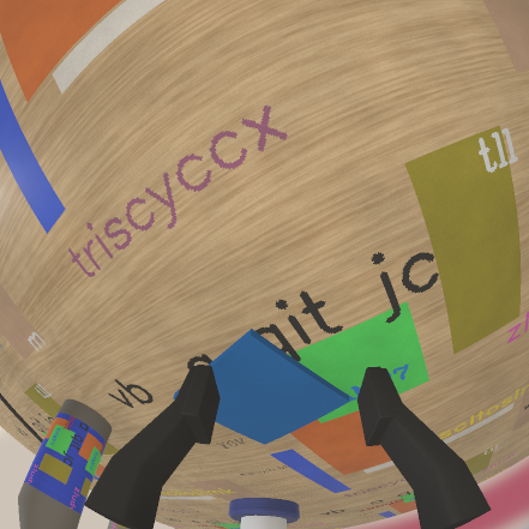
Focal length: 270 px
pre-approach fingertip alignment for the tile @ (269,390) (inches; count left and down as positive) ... (0.4, 0.9)
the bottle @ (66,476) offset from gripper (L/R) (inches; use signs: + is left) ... 6.0
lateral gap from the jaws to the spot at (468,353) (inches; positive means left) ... -4.2
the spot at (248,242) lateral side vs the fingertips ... left
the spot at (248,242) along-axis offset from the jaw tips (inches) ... 0.7
